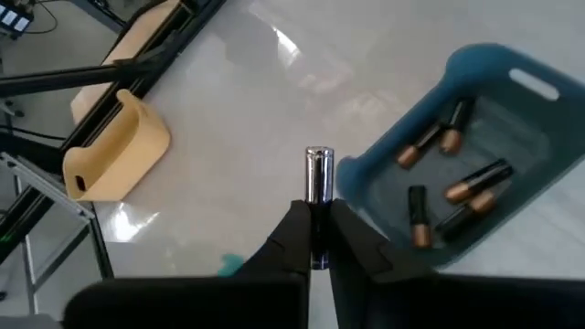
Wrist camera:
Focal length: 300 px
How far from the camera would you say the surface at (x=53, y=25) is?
244.6 centimeters.

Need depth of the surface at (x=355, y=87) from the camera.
31.3 centimeters.

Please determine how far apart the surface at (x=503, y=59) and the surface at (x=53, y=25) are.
326.9 centimeters.

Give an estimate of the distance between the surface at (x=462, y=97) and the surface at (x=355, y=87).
10.4 centimeters.

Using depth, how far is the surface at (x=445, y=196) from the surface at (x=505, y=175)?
4.4 centimeters.

